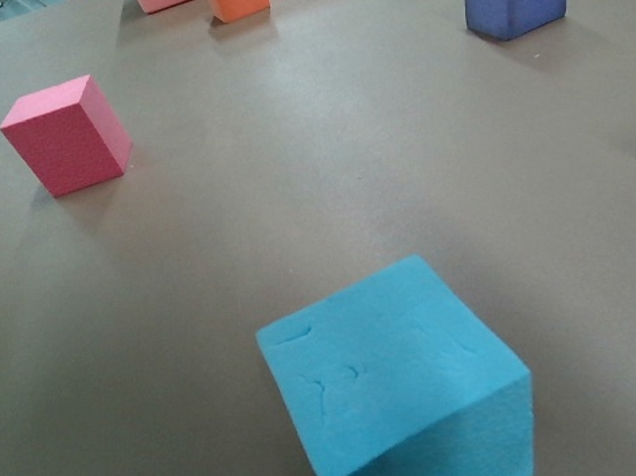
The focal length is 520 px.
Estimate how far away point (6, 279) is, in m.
0.344
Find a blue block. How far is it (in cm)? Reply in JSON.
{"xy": [502, 14], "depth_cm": 41.5}
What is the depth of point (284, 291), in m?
0.273
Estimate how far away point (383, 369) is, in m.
0.145
